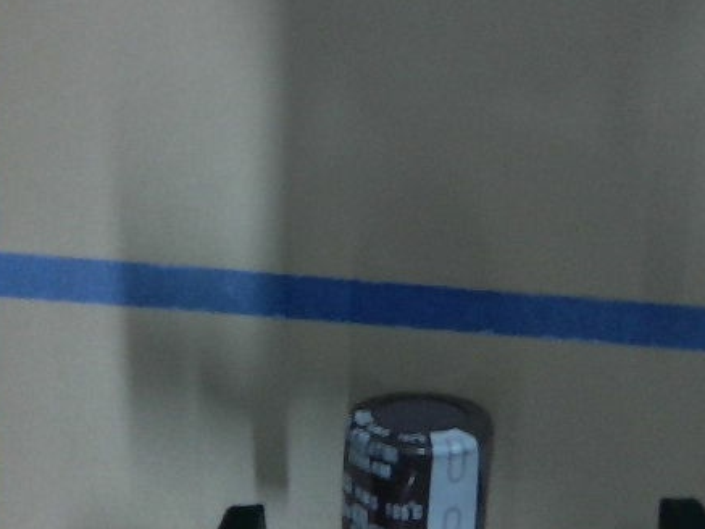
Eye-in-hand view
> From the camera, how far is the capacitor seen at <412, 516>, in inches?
Approximately 5.5 inches.
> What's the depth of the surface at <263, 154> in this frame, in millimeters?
Approximately 161 millimeters.
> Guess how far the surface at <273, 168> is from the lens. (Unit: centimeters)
Approximately 16.1 centimeters.
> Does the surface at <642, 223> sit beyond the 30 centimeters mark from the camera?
No.
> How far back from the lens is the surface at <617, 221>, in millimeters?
Approximately 156 millimeters.
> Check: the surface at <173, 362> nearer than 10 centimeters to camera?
No.
